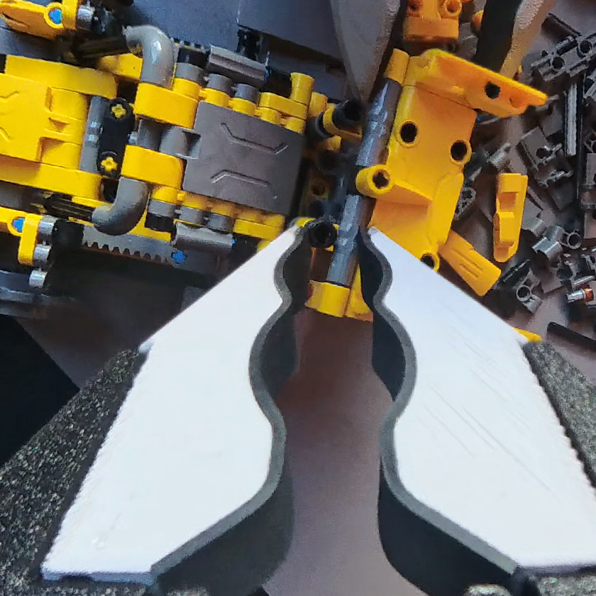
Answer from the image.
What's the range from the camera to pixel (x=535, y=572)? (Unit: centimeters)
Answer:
6.1 centimeters.
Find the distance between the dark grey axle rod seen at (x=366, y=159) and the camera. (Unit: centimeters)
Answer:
14.8 centimeters.
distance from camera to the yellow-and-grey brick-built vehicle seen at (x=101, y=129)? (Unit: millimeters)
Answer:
176 millimeters.
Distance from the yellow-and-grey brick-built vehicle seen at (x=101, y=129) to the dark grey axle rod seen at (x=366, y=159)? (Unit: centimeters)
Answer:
8.3 centimeters.
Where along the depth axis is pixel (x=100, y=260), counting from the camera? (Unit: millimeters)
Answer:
240 millimeters.
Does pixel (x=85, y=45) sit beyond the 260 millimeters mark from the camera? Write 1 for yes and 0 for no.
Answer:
0
